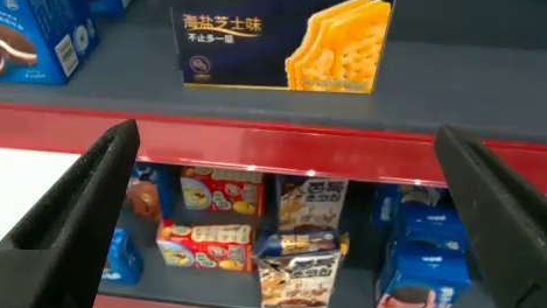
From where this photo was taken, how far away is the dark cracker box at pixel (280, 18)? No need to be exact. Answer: Along the camera's viewing axis, the dark cracker box at pixel (280, 18) is 0.28 meters out.
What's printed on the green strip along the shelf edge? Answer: The strip along the shelf edge is red, not green, and I can't see any printing on it.
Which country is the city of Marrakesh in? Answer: Morocco
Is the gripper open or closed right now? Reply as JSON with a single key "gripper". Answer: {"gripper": "open"}
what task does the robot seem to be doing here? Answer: Picking or stocking packaged snacks on a shelf
